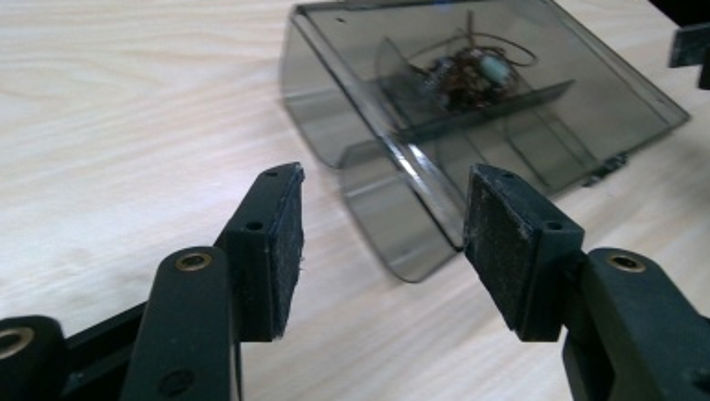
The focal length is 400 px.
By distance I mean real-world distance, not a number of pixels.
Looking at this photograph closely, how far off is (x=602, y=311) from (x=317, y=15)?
0.528 ft

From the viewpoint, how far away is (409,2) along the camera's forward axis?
0.202 m

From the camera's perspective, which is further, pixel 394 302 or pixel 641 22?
pixel 641 22

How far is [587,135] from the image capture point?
0.839 ft

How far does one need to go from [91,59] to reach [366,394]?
0.610ft

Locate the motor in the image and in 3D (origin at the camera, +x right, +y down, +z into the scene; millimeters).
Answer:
(469,65), at (59, -69, 202)

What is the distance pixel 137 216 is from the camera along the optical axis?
14.9cm

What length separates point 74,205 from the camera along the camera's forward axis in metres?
0.144

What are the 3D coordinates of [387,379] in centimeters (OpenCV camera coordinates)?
(1.2, 6.6, 14.6)

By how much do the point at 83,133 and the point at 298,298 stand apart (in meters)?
0.110

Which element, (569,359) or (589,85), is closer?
(569,359)

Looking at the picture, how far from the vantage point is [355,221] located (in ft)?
0.584

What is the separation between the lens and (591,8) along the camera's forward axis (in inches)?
15.74

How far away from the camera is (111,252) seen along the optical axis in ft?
0.459

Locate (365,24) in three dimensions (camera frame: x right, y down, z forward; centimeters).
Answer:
(0.5, -8.7, 19.7)

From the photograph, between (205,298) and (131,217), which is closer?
(205,298)

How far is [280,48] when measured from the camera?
0.732 feet

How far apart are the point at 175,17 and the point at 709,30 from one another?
0.301m
